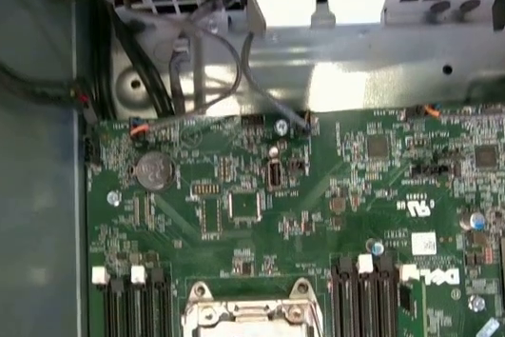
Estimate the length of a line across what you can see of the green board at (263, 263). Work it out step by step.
Real size ≈ 22.4 cm
Edge pixels: (88, 263), (498, 263)
Apparent size = 498 - 88 = 410 px
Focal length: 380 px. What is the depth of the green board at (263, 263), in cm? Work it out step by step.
Depth = focal length × real size / apparent size = 380 × 22.4 / 410 = 20.8 cm
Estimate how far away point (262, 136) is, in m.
0.209
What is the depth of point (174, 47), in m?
0.225
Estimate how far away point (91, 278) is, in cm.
20.8
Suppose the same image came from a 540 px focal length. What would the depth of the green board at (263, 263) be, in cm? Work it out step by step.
Depth = focal length × real size / apparent size = 540 × 22.4 / 410 = 29.5 cm
